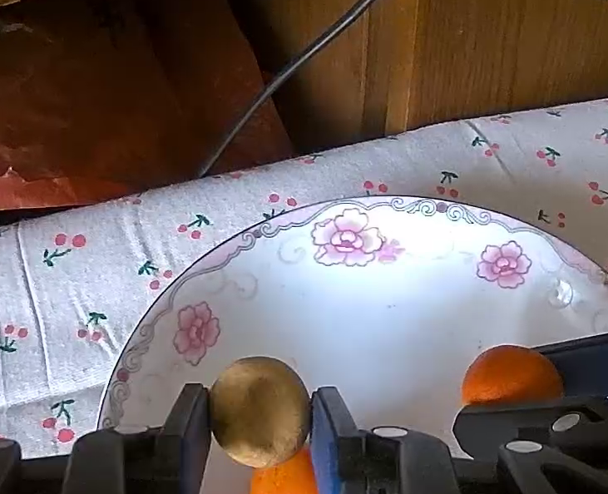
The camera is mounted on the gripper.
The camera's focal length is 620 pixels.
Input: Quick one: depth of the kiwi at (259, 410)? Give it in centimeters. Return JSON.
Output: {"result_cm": 15.1}
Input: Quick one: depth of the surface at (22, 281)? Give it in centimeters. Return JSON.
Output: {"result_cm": 23.3}
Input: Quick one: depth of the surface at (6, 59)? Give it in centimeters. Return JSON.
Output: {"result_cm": 26.3}
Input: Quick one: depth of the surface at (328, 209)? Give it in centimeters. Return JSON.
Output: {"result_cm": 22.6}
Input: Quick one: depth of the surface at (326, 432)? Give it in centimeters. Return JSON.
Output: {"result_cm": 13.0}
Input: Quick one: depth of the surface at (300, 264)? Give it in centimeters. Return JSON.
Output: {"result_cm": 22.5}
